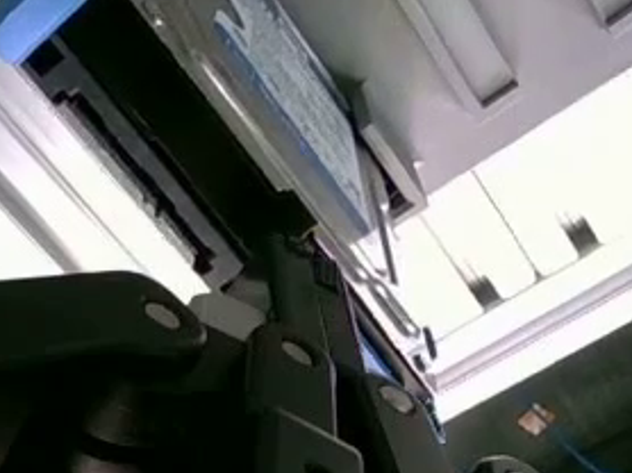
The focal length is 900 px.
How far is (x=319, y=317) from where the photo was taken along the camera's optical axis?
0.141 metres

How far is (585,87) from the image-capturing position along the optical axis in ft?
1.017

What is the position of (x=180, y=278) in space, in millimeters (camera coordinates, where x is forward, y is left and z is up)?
(342, 52, -16)

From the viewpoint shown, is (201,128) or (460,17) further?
(460,17)

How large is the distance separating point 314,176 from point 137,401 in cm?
8.5

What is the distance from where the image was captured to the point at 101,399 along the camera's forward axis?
10.3cm

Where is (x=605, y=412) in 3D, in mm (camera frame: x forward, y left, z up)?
(1415, -446, -274)

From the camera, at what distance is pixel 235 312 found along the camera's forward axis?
5.23 inches

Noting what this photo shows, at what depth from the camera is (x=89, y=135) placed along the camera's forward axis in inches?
6.17

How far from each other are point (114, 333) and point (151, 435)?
0.014m

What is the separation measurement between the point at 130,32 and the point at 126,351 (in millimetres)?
65

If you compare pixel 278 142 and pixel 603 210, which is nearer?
pixel 278 142

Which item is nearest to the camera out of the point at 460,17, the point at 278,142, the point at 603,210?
the point at 278,142

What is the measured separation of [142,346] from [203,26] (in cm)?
8.7

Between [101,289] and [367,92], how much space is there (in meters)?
0.208

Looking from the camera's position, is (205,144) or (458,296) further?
(458,296)

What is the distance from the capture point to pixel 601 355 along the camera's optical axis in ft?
4.511

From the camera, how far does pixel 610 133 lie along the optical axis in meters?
0.326

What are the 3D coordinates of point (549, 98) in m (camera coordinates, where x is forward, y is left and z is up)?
(0.311, -0.075, 0.044)

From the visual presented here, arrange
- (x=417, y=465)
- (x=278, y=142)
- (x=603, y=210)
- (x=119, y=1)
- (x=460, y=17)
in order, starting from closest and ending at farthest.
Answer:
(x=417, y=465)
(x=119, y=1)
(x=278, y=142)
(x=460, y=17)
(x=603, y=210)

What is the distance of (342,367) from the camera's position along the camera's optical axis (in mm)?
128

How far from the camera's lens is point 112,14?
146 mm
